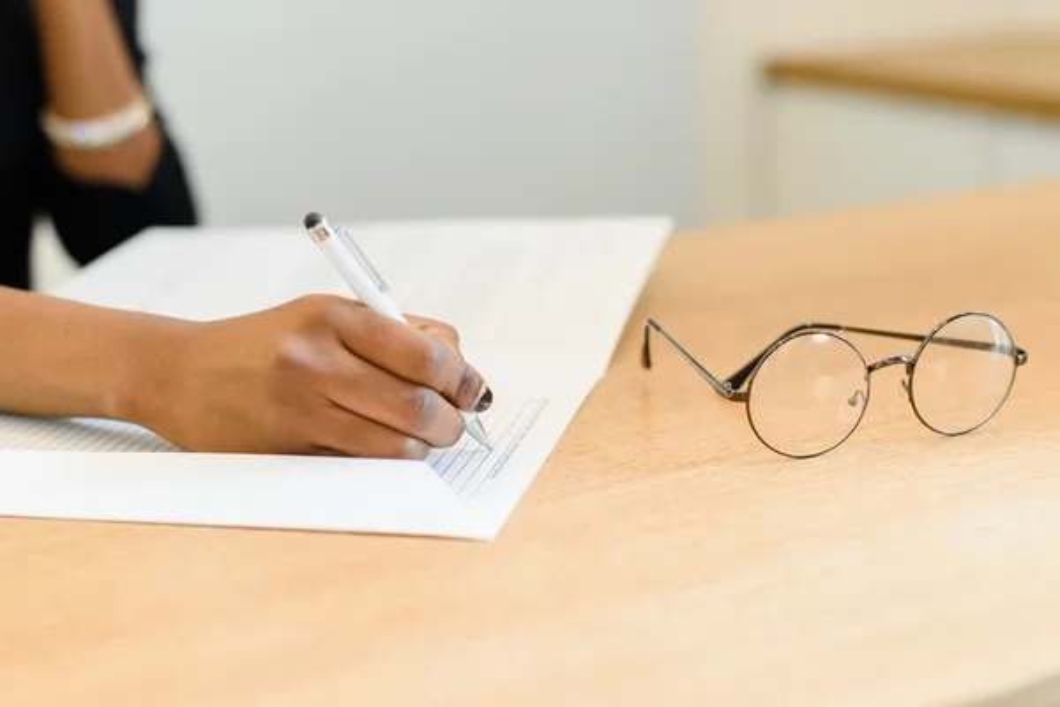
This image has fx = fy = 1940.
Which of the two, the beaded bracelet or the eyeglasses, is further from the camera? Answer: the beaded bracelet
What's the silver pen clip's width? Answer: 0.4 cm
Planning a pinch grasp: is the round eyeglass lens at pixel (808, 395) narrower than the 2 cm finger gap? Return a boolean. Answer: false
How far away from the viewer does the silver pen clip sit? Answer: 80.2 cm
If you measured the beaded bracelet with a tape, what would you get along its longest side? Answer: 7.3 cm
